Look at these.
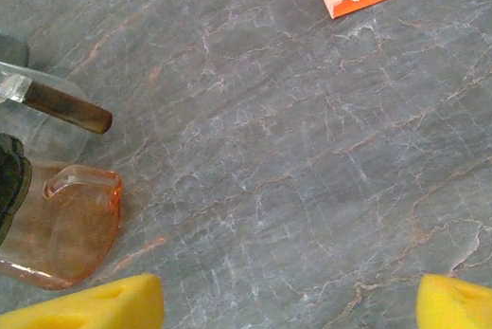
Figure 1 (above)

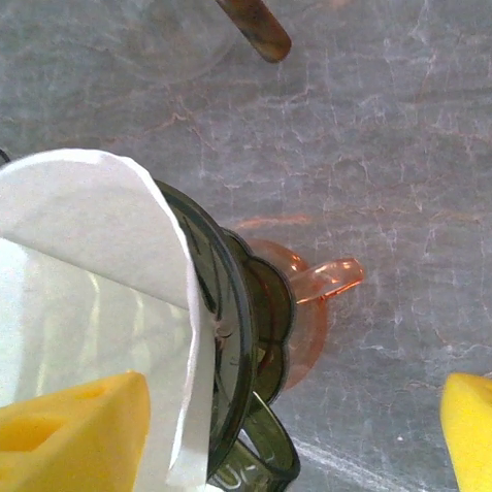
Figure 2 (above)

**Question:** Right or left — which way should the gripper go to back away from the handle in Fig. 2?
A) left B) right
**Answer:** A)

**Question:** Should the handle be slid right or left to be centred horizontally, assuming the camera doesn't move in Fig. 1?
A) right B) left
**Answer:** A)

